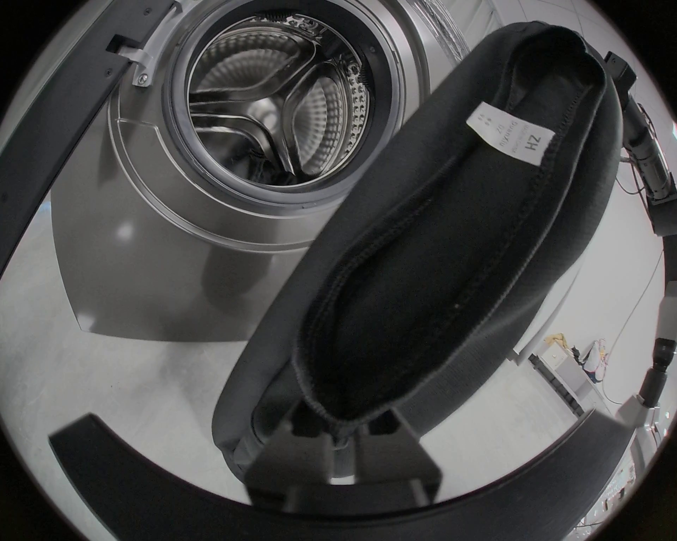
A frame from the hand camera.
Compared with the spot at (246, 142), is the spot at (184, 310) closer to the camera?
Yes
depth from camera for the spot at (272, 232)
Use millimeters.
256 mm
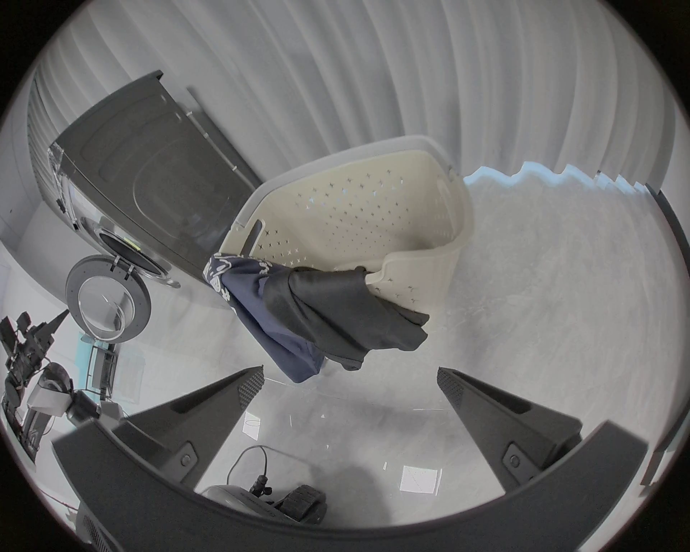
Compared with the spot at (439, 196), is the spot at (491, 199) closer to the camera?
No
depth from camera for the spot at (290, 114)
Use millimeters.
510 mm
